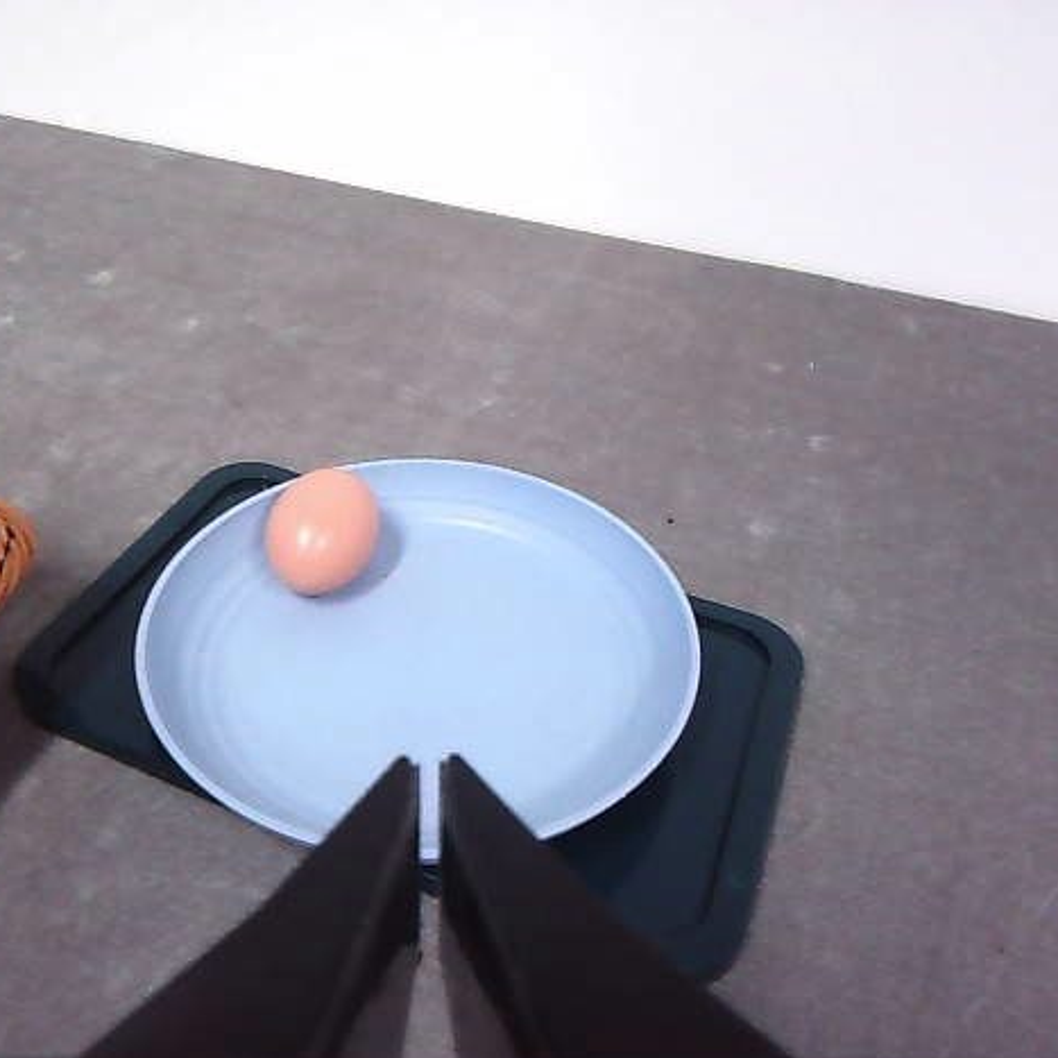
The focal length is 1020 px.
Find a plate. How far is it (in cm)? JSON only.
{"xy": [513, 633], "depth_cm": 39.8}
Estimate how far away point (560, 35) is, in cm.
65.4
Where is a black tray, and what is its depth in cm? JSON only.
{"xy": [673, 850], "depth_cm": 33.4}
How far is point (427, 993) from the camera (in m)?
0.30
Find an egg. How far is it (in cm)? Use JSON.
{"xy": [322, 526], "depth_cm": 39.2}
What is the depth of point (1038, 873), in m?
0.34
